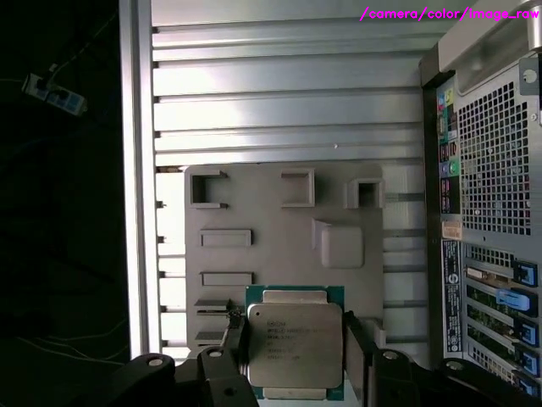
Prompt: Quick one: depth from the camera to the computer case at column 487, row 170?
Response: 10.7 inches.

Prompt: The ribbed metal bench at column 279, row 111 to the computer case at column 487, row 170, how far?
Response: 8.3 inches.

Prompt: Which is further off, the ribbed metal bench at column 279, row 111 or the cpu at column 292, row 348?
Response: The ribbed metal bench.

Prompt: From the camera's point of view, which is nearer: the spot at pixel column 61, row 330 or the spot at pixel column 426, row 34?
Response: The spot at pixel column 426, row 34.

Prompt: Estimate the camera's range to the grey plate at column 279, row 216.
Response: 14.5 inches.

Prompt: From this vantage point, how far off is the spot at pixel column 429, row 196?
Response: 13.9 inches.

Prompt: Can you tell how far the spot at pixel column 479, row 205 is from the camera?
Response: 11.2 inches.

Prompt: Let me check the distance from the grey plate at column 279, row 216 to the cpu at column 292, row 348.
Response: 8.9 inches.

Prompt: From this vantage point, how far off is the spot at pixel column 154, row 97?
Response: 15.0 inches.

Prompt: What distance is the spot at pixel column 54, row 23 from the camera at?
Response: 47.3 inches.

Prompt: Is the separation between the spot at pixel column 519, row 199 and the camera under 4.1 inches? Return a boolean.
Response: False

